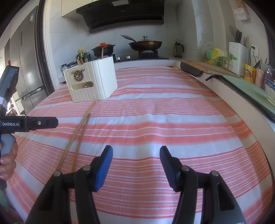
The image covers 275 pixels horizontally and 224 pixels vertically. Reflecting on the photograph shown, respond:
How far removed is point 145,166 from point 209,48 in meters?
0.941

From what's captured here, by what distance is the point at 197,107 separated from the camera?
236 millimetres

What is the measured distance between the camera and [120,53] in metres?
1.122

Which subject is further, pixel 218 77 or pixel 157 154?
pixel 218 77

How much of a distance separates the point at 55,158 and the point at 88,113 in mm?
143

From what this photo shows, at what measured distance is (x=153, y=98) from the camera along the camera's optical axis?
0.290 m

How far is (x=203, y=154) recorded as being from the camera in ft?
0.438

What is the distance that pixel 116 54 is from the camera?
1128 mm

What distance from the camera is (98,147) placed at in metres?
0.170

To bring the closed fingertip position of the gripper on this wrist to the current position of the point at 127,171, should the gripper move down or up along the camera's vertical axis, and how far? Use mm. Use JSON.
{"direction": "down", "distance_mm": 34}

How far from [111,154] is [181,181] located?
77mm

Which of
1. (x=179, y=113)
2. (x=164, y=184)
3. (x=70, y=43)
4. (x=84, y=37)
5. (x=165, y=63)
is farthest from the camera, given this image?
(x=84, y=37)

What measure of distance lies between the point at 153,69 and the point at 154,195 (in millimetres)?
666

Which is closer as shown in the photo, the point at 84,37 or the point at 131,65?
the point at 131,65

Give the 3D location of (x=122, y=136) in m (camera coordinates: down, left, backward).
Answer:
(0.031, 0.023, -0.186)

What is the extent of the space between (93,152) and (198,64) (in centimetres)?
55.3

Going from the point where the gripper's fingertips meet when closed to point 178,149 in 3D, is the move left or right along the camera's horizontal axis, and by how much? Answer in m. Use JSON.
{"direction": "right", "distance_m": 0.065}

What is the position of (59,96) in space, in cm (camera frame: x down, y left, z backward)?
(-11.0, 38.3, -41.8)

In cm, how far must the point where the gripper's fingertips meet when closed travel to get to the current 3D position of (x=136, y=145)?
3.8

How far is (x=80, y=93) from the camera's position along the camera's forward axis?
0.310 metres

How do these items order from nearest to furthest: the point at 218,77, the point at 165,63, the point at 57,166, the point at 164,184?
the point at 164,184 → the point at 57,166 → the point at 218,77 → the point at 165,63

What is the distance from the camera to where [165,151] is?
0.101 metres

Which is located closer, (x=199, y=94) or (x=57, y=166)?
(x=57, y=166)

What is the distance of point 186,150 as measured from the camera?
0.476 ft

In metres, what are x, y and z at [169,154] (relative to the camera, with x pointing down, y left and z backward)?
(0.034, -0.033, -0.095)

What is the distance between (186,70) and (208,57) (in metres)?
0.348

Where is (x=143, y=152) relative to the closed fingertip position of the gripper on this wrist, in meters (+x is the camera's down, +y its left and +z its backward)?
(0.013, -0.011, -0.024)
